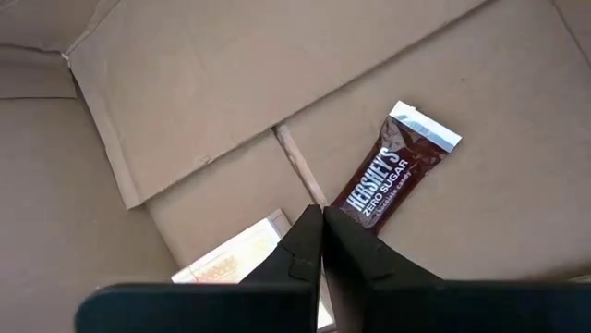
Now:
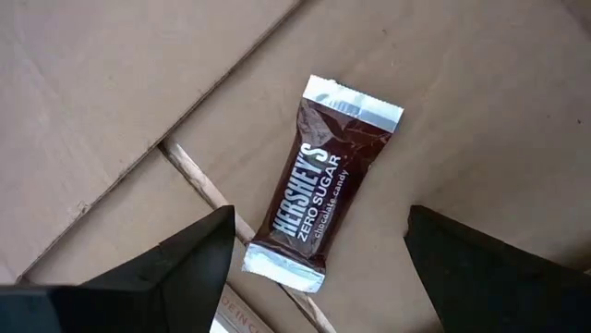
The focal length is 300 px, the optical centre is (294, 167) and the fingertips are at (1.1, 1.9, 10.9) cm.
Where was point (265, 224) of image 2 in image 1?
[340, 198]
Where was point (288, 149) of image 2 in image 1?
[369, 148]
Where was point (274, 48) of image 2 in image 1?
[378, 74]
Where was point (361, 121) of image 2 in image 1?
[428, 140]
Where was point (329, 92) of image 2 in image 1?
[409, 114]
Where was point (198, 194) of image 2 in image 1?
[292, 167]
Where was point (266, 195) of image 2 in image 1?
[345, 178]
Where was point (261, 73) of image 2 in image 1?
[364, 91]
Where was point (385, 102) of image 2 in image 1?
[449, 130]
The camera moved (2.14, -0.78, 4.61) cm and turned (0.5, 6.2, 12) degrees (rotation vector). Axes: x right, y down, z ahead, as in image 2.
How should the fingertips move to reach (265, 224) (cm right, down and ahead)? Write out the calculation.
In image 1: (340, 198)
Lens distortion: small
With the camera's turn undone = (340, 198) rotated by (-0.5, -6.2, -12) degrees = (313, 193)
Disparity in x = 313 - 265 = 48 px
Pixels from centre = 313 - 294 = 19 px
Depth = (focal length · move right - pixels from centre · move ahead) / disparity = (300 · 2.14 - 19 · 4.61) / 48 = (642 - 87.59) / 48 = 554.41 / 48 = 11.6 cm
Right of the camera = (x - centre x) · depth / focal length = (265 - 294) · 11.6 / 300 = -1.1 cm
Down from the camera = (y - centre y) · depth / focal length = (224 - 167) · 11.6 / 300 = 2.2 cm
From the fingertips = (right, down, depth) - fingertips = (-1.1, 2.2, 11.6) - (1.1, 1.9, 10.9) = (-2.2, 0.3, 0.7) cm
Between the fingers? maybe
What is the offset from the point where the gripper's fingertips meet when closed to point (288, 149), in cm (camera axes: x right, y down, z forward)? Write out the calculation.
In image 1: (369, 148)
Lens distortion: small
With the camera's turn undone = (369, 148) rotated by (-0.5, -6.2, -12) degrees = (330, 139)
Disparity in x = 330 - 288 = 42 px
Pixels from centre = 330 - 294 = 36 px
Depth = (focal length · move right - pixels from centre · move ahead) / disparity = (300 · 2.14 - 36 · 4.61) / 42 = (642 - 165.96) / 42 = 476.04 / 42 = 11.3 cm
Right of the camera = (x - centre x) · depth / focal length = (288 - 294) · 11.3 / 300 = -0.2 cm
Down from the camera = (y - centre y) · depth / focal length = (149 - 167) · 11.3 / 300 = -0.7 cm
From the fingertips = (right, down, depth) - fingertips = (-0.2, -0.7, 11.3) - (1.1, 1.9, 10.9) = (-1.3, -2.6, 0.4) cm
Between the fingers? no
